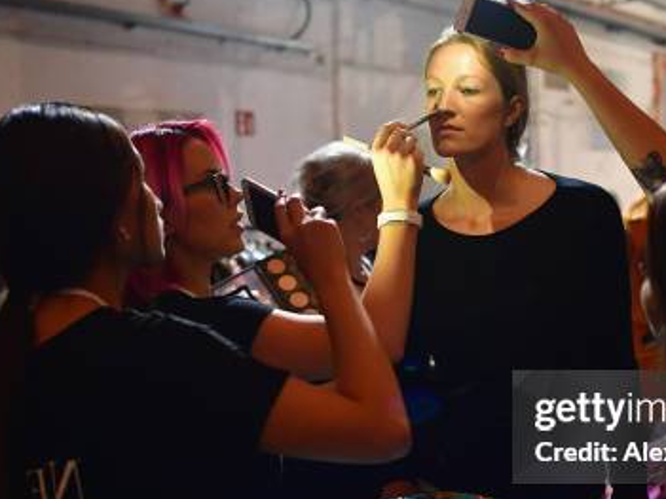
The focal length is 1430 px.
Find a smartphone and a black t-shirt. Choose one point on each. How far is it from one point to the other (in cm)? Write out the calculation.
Smartphone: pixel (494, 23), depth ≈ 217.4 cm
Black t-shirt: pixel (511, 331), depth ≈ 215.4 cm
Difference across the image ≈ 46.7 cm
Depth difference = 217.4 - 215.4 = 2.0 cm
Distance = sqrt(difference across the image^2 + depth difference^2) = sqrt(46.7^2 + 2.0^2) = 46.7 cm
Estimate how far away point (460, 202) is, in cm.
226.1
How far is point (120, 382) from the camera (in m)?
1.656
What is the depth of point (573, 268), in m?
2.165
